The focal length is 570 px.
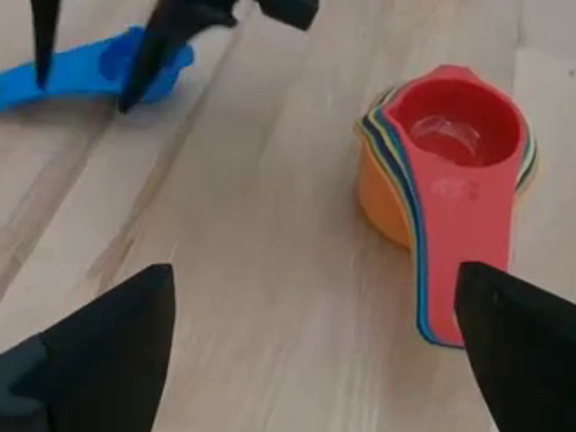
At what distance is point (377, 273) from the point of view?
0.287 meters

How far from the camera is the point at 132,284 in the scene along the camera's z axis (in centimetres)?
9.4

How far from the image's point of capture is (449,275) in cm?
22.1

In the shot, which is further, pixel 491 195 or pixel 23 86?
pixel 23 86

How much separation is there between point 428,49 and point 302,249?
7.11 inches

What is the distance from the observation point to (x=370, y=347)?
26.6 cm

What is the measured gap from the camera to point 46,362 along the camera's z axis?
66 millimetres

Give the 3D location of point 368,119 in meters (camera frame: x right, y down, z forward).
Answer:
(0.037, -0.045, 0.265)

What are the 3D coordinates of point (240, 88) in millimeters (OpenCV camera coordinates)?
(-30, -80, 352)

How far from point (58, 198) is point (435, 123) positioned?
0.648 ft

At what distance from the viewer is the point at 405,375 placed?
261 mm

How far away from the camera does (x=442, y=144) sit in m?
0.274

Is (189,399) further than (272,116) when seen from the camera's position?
No

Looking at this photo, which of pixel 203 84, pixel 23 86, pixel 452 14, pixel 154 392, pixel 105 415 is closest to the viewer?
pixel 105 415

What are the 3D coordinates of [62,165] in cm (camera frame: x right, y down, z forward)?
(-12.6, -2.8, 31.0)

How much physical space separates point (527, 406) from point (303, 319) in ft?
0.619

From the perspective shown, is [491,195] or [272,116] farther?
[272,116]

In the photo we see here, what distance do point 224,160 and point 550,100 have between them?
0.210m

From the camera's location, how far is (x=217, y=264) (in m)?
0.284

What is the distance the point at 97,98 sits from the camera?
0.340m

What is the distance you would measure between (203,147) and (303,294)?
0.105 metres

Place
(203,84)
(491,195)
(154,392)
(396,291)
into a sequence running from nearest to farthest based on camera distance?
(154,392) < (491,195) < (396,291) < (203,84)
